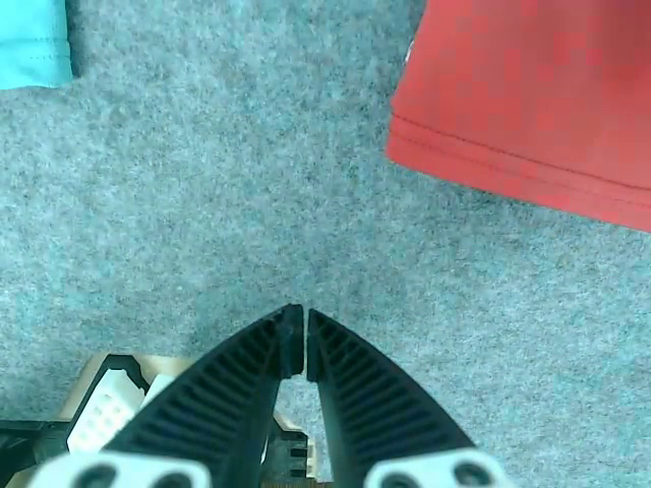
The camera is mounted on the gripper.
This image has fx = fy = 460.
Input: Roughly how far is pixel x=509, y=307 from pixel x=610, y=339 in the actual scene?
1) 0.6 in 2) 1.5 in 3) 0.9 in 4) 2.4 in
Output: 4)
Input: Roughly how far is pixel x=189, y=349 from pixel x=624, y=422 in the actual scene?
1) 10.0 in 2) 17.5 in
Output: 1)
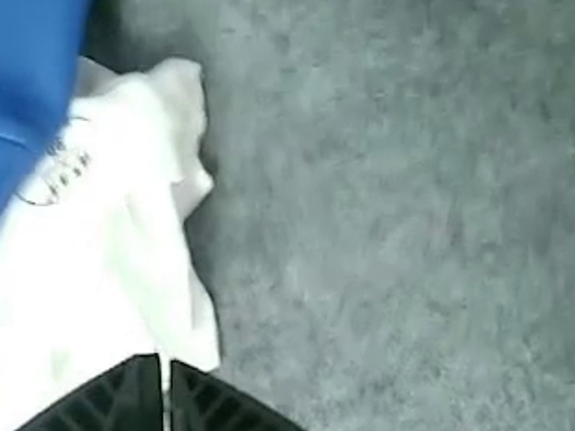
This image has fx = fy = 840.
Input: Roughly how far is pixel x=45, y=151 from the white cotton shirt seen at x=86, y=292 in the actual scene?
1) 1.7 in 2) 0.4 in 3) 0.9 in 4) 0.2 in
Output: 1)
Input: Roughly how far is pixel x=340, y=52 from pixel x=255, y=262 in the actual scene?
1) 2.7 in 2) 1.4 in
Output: 1)
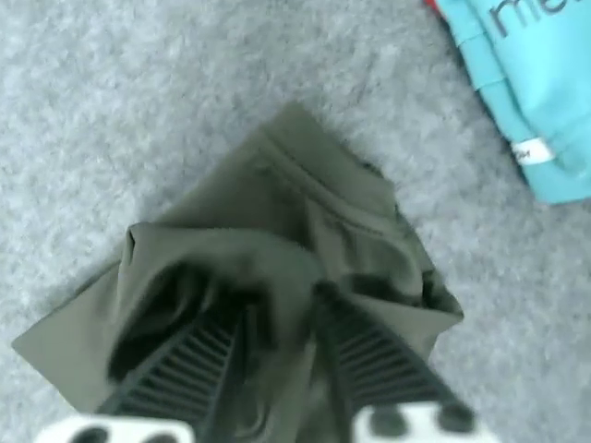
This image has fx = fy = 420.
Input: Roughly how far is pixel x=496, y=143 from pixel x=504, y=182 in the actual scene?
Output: 0.6 in.
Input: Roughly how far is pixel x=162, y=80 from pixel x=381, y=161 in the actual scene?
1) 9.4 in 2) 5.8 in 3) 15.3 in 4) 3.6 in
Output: 4)
